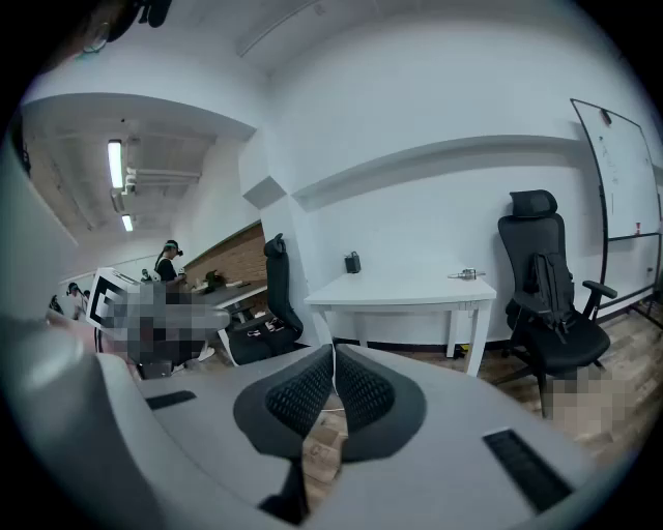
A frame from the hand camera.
Query: Distance between the spot at <368, 202> and the spot at <438, 333> please
Measure in cm.
Result: Estimated: 121.9 cm.
Query: Estimate the camera's range to the spot at <368, 202>. Measure in cm.
Result: Around 113.6 cm.
Query: Tell me: the spot at <409, 187> or the spot at <337, 186>, which is nearer the camera?
Result: The spot at <409, 187> is closer.
